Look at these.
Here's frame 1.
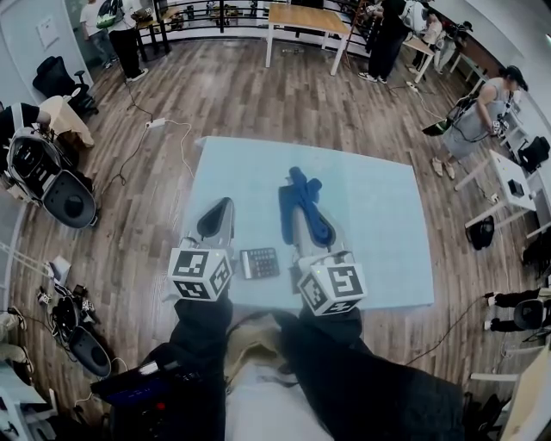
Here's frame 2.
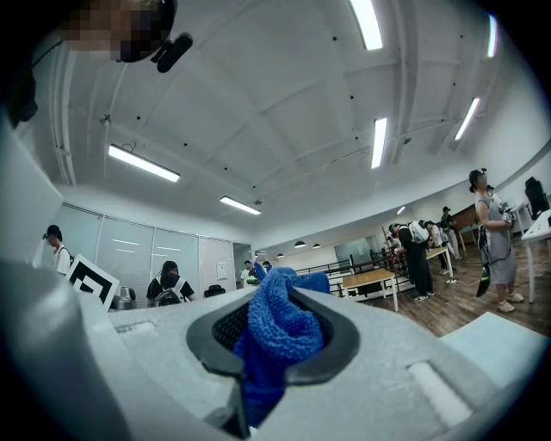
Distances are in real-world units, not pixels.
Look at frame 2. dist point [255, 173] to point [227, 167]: 0.7 m
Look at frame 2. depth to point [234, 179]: 3.2 m
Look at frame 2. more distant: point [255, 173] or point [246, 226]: point [246, 226]
